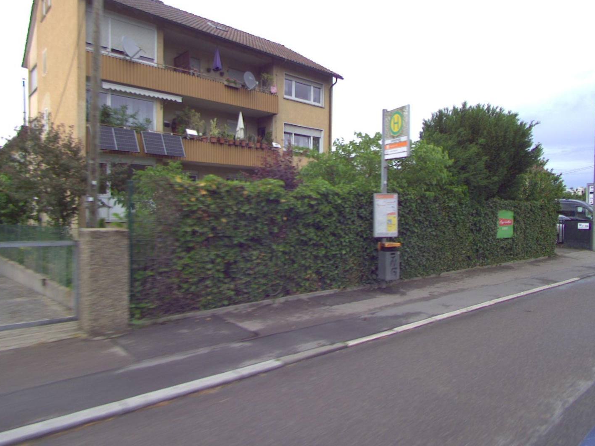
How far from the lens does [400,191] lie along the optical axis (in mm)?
9152

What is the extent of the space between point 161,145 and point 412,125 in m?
12.0

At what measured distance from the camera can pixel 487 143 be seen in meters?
12.1

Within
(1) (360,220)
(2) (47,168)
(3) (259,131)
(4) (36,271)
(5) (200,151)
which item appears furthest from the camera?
(3) (259,131)

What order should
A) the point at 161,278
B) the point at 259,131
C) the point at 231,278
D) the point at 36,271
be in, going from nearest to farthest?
the point at 36,271
the point at 161,278
the point at 231,278
the point at 259,131

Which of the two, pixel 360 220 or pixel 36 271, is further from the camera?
pixel 360 220

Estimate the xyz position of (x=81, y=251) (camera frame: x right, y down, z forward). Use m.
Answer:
(-2.75, 0.34, 5.17)

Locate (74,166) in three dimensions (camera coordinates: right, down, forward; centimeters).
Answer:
(-682, -166, 1235)

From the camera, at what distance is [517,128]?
1251cm

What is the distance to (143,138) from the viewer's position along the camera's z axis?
16.5 m

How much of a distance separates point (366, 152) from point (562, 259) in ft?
31.7

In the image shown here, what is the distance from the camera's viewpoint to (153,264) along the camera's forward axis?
5666mm

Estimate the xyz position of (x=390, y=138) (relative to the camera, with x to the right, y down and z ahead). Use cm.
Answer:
(180, -158, 814)

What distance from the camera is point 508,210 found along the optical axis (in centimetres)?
1290

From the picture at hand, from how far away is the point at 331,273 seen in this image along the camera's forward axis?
7759mm

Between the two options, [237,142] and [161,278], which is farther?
[237,142]

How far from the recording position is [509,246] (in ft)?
43.0

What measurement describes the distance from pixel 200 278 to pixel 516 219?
11.1 meters

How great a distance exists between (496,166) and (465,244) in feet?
8.95

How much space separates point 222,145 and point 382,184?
11.0m

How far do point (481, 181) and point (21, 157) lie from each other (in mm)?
13743

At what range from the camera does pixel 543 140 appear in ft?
51.5

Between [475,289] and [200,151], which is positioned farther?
[200,151]
